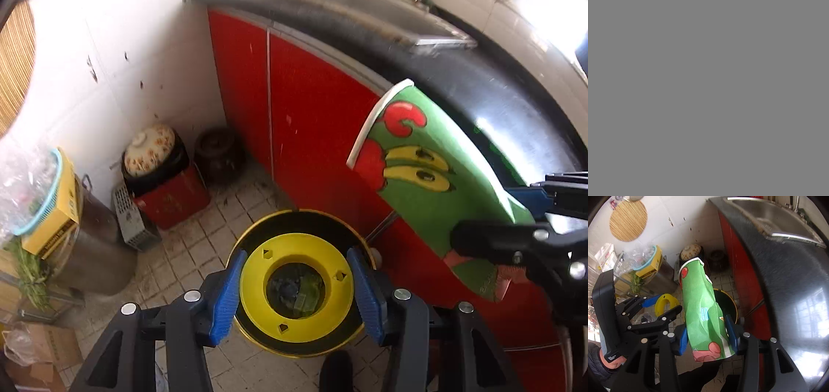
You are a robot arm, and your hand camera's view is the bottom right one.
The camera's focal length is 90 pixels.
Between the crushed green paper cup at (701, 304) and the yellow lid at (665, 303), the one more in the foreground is the crushed green paper cup.
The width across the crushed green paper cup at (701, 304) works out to 4.0 centimeters.
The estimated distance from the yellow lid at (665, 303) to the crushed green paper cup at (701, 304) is 13.5 centimeters.
